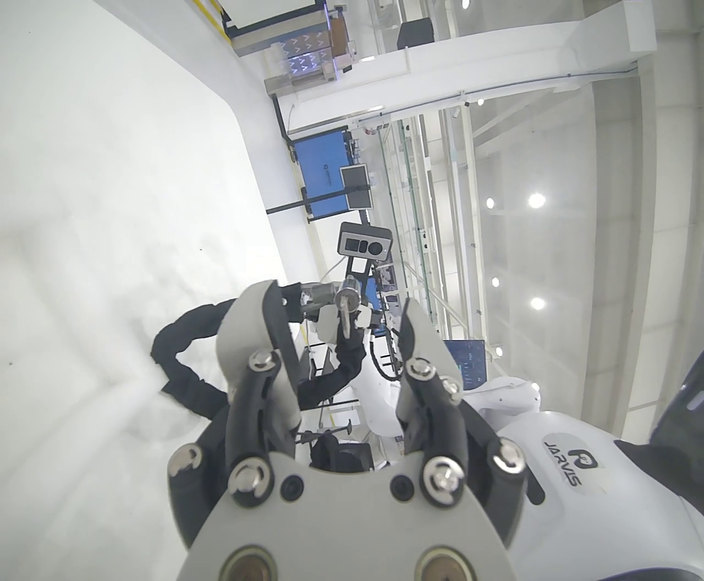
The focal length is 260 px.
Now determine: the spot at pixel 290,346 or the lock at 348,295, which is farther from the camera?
lock at 348,295
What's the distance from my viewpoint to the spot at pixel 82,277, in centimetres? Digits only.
19.3
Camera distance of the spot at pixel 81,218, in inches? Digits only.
8.5
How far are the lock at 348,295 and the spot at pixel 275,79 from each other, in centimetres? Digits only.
491.0
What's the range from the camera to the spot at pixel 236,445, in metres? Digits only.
0.066
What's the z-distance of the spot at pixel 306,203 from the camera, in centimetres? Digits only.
272.7
